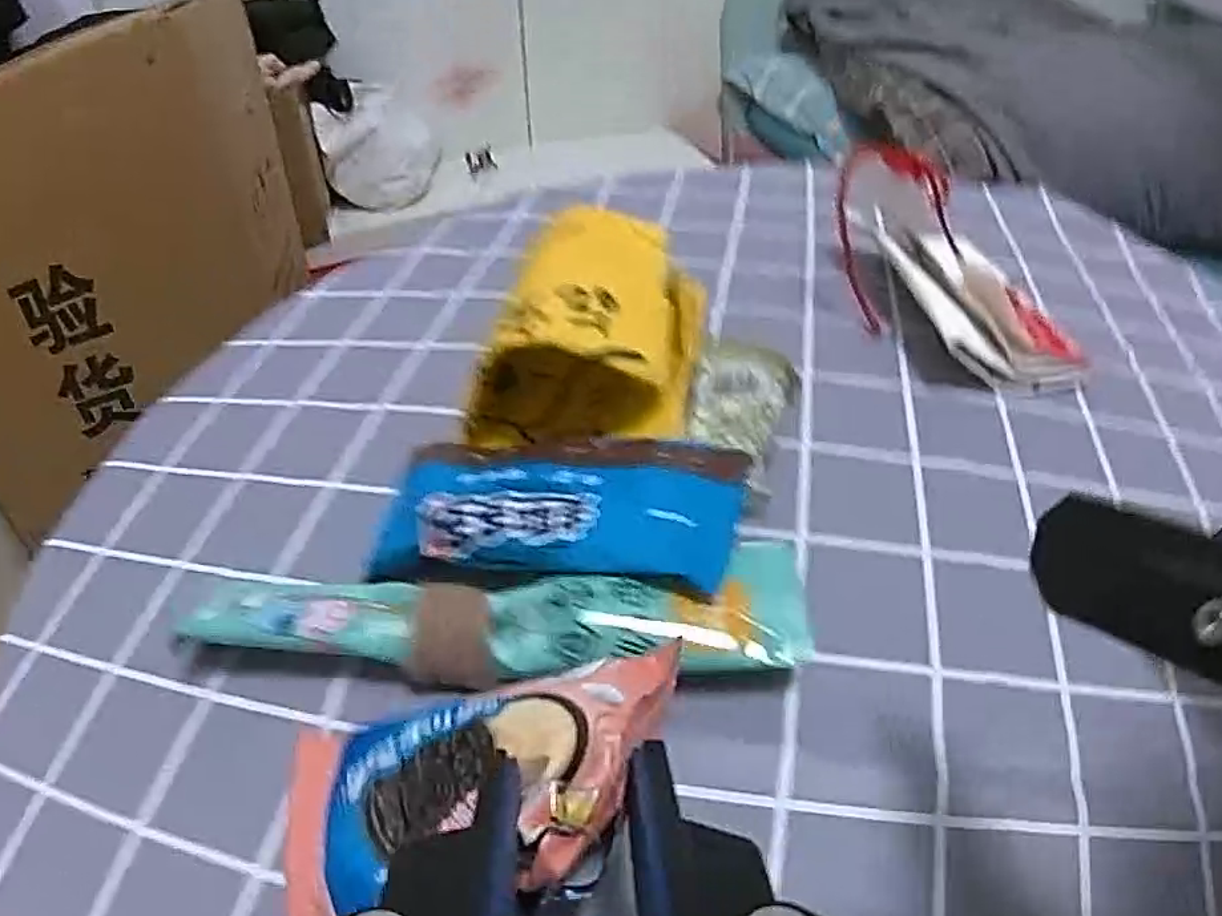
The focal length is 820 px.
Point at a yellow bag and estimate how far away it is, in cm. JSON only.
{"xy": [593, 347], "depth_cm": 20.1}
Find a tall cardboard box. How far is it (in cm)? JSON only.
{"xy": [83, 214], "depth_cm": 66.8}
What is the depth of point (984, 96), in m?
0.838
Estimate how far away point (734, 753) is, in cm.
16.6
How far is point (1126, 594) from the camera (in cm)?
9.5
